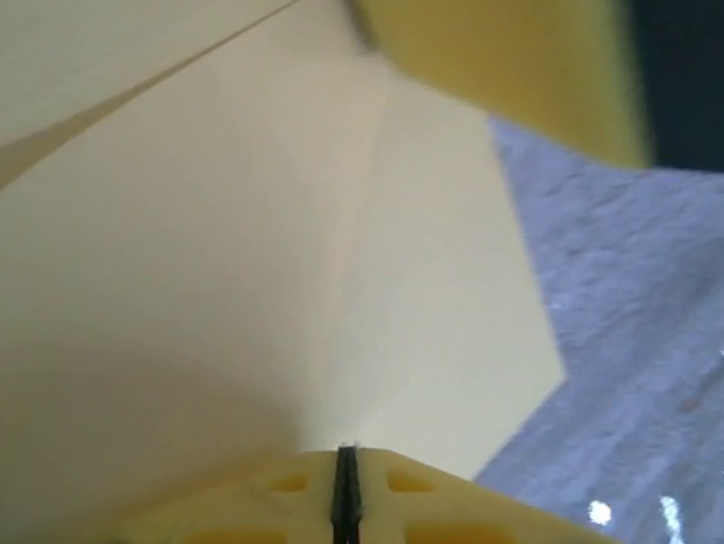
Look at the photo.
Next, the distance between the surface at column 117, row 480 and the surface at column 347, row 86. about 2.4 in
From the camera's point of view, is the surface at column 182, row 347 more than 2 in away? yes
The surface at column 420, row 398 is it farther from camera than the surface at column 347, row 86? yes
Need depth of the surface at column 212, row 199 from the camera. about 3.3 in
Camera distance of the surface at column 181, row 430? about 3.4 in
